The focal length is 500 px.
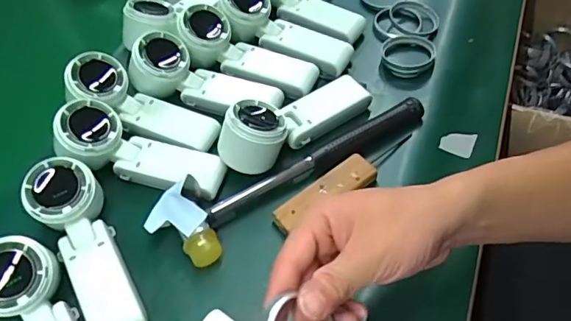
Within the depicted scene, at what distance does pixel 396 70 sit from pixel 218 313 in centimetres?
31.9

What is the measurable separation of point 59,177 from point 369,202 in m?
0.270

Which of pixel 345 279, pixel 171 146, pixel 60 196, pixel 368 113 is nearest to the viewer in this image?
pixel 345 279

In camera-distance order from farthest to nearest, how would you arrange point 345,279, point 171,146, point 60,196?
point 171,146 > point 60,196 > point 345,279

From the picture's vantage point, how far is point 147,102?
514 mm

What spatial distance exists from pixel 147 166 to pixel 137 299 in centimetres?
12.7

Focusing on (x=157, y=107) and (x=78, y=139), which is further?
(x=157, y=107)

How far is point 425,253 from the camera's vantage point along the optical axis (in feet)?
1.000

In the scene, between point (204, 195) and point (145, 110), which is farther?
point (145, 110)

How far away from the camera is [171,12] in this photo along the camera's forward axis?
1.837 feet

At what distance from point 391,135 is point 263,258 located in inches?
6.90

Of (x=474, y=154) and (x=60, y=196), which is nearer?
(x=60, y=196)

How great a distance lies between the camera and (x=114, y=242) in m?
0.425

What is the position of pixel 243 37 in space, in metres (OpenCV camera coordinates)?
(-0.048, -0.139, 0.566)

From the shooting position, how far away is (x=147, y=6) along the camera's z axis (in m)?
0.552

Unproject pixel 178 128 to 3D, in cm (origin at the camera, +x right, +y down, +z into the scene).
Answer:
(-10.9, -3.3, 50.6)

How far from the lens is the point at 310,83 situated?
55.2 centimetres

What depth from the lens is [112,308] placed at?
39.3 centimetres

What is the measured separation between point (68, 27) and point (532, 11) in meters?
0.909

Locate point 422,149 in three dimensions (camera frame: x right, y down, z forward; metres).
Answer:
(0.135, -0.011, 0.488)

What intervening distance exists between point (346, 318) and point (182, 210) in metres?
0.186

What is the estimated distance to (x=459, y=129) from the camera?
19.85 inches

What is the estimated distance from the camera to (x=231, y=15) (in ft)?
1.783
